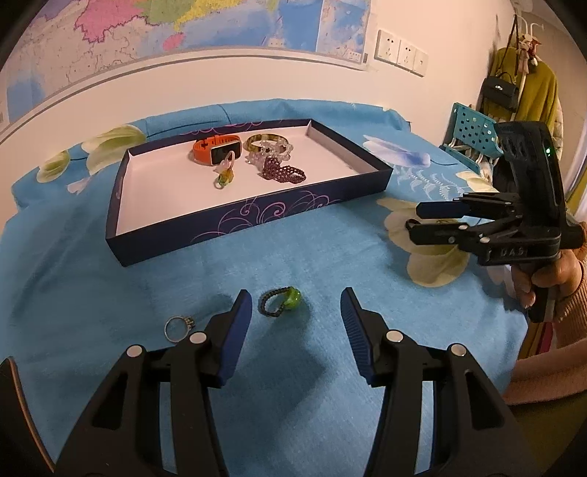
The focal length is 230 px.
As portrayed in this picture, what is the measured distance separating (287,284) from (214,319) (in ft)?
0.240

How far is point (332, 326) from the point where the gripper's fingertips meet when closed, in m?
0.034

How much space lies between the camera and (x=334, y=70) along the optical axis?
39.5cm

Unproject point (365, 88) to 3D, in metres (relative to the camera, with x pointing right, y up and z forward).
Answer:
(0.179, 0.374, 0.462)

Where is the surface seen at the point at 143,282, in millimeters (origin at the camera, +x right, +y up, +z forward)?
(-112, -34, 137)

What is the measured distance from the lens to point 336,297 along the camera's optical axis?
0.499 feet

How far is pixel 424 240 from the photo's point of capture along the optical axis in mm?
169

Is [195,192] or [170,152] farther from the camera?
[170,152]

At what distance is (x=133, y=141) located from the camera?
0.913 ft

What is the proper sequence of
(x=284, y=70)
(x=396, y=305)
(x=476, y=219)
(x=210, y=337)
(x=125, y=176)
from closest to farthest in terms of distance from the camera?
(x=210, y=337) → (x=396, y=305) → (x=125, y=176) → (x=476, y=219) → (x=284, y=70)

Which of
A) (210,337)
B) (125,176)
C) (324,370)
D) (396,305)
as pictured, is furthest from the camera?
(125,176)

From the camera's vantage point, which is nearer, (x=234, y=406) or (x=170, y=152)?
(x=234, y=406)

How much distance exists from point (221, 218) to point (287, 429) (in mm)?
150

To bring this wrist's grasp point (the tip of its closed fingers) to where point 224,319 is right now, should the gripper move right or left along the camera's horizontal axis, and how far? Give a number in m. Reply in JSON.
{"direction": "left", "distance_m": 0.030}

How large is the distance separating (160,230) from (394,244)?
0.198 m

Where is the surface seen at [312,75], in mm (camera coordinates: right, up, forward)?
(36, 335, 384)

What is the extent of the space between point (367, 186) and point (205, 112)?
0.295 m

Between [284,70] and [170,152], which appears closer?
[170,152]

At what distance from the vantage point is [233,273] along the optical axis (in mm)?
156

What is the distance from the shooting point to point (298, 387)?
0.348 feet

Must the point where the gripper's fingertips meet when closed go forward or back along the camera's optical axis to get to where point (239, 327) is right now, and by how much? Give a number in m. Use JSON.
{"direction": "back", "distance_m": 0.038}

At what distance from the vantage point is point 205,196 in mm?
212

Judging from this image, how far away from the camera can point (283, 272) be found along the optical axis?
0.533 ft

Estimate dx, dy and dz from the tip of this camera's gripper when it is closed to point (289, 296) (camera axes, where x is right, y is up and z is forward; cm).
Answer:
(-0.3, -0.3, 0.8)

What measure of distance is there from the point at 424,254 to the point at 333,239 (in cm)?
9.3

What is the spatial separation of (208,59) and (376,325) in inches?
16.64

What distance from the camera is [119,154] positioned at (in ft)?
0.897
